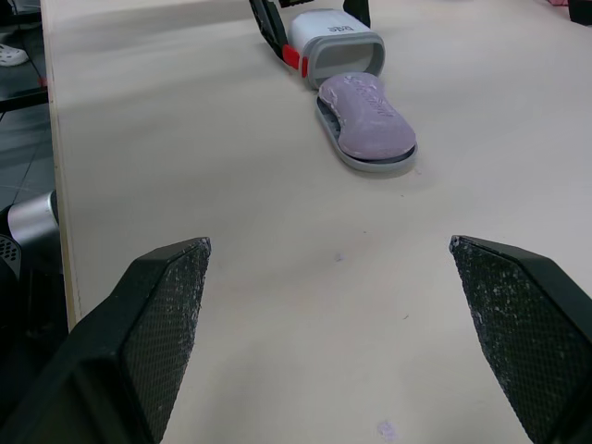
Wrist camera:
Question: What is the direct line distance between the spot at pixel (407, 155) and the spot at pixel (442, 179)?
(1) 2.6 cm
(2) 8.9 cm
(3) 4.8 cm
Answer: 1

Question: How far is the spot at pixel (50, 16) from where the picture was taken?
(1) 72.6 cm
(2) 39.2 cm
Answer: 2

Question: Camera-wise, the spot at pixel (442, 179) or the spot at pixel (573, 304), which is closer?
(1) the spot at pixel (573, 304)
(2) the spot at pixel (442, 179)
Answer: 1

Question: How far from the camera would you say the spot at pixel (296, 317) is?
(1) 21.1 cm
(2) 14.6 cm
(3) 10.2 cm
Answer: 2

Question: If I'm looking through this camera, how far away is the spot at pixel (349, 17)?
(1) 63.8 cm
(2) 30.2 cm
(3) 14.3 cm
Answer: 2

